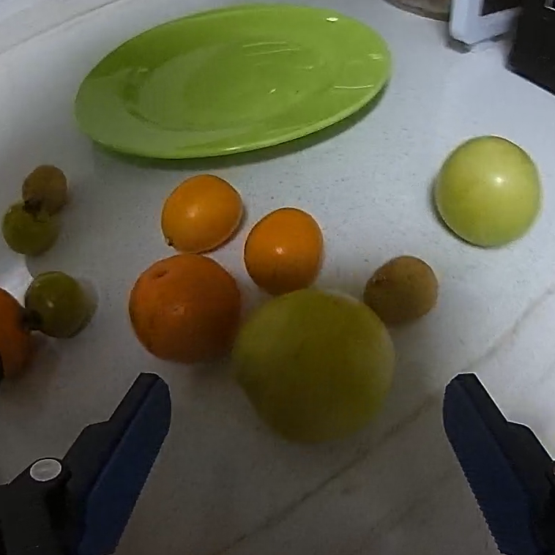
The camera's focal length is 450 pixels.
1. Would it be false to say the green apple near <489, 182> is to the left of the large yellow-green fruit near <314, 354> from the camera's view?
Yes.
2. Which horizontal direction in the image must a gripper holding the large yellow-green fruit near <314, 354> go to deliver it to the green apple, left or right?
Right.
